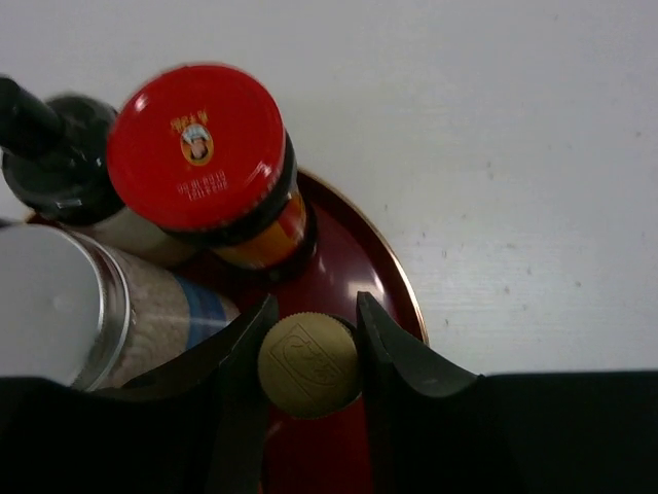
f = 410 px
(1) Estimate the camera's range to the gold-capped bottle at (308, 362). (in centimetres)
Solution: 10.3 centimetres, roughly.
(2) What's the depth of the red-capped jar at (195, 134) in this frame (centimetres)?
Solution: About 14.5 centimetres from the camera.
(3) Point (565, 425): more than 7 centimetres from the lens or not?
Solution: Nope.
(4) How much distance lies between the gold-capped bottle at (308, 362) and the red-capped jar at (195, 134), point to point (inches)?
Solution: 3.7 inches
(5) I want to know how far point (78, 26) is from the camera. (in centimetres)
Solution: The depth is 33.9 centimetres.
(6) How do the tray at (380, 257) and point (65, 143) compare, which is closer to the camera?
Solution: Closer: point (65, 143)
